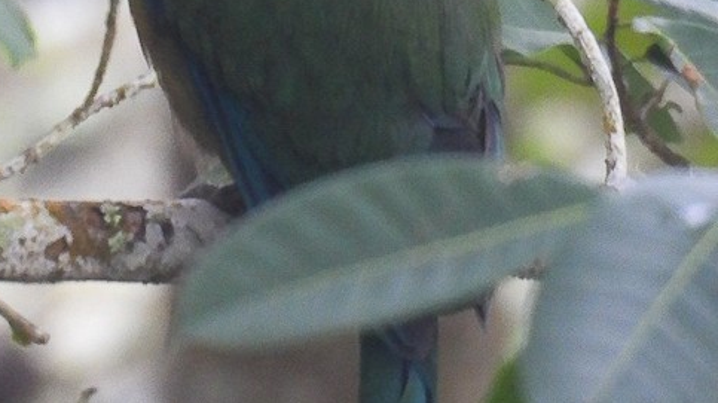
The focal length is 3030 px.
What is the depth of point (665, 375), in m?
0.693
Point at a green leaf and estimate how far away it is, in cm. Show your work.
Position in the image: (375, 247)
Edge pixels: (179, 305), (592, 191)
Size in pixels = sqrt((592 - 179)^2 + (305 - 191)^2) = 428 px
True size: about 10.1 cm
Distance = focal length * true size / size in pixels = 3030 * 10.1 / 428 = 71.5 cm
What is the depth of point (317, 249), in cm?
71.6
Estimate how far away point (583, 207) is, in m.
0.722
